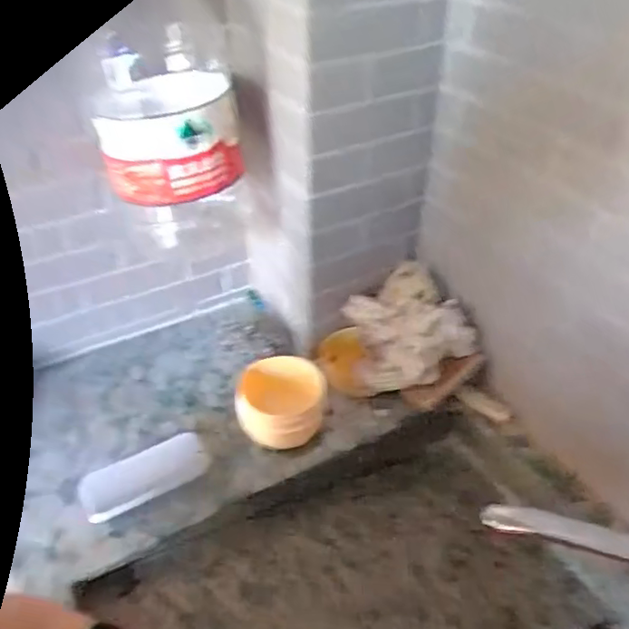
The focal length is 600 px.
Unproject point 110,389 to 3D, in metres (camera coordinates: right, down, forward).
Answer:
(-0.276, 0.101, 0.810)

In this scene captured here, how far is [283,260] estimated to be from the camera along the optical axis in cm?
82.2

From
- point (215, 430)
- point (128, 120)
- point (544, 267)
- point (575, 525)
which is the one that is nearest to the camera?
point (575, 525)

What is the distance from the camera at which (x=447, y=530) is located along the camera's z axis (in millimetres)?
770

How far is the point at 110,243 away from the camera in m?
0.799

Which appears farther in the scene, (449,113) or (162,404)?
(162,404)

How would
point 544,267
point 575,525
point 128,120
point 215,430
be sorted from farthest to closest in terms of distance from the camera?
1. point 215,430
2. point 544,267
3. point 128,120
4. point 575,525

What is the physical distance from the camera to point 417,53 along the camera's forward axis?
646 millimetres

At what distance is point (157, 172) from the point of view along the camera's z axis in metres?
0.626

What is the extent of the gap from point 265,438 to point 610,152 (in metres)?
0.475

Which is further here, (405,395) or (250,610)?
(405,395)

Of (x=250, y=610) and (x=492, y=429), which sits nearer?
(x=250, y=610)

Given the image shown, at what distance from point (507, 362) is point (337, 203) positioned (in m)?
0.295

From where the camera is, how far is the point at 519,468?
74.1 centimetres

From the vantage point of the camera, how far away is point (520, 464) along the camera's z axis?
29.17 inches

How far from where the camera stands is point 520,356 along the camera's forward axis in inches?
29.27

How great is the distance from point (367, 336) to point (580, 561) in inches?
15.13

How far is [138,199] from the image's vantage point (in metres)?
0.648

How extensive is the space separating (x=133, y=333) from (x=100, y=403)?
0.126 meters

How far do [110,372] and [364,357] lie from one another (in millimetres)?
356

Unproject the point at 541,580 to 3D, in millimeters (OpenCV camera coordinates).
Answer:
(275, 323, 726)

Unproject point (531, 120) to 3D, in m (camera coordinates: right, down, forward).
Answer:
(0.234, -0.209, 0.646)

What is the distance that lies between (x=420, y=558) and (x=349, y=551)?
0.089m
